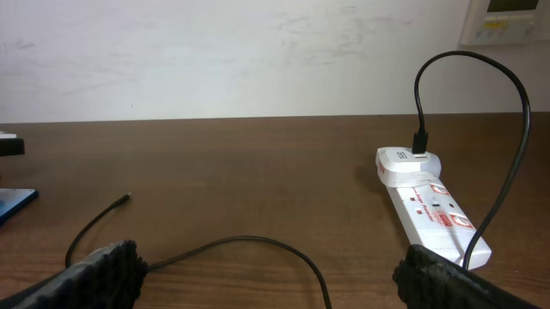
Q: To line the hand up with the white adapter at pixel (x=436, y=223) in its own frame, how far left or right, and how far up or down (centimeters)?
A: It's 17.2 cm right and 11.8 cm down in the gripper's frame.
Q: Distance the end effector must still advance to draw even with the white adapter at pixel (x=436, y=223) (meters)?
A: Roughly 0.165 m ahead of the tips.
